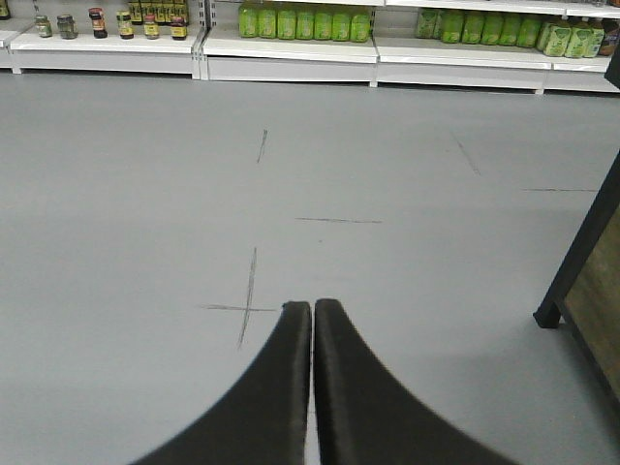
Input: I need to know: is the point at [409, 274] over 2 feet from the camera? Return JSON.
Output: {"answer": true}
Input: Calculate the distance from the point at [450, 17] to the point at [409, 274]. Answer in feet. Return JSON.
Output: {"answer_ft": 5.7}
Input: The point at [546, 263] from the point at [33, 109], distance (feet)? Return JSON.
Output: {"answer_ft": 7.1}
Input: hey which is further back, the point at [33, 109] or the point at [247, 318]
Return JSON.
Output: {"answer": "point at [33, 109]"}
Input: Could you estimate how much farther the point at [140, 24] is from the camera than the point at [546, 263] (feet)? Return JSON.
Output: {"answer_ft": 3.7}
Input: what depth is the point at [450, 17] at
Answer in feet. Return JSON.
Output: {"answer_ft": 8.4}
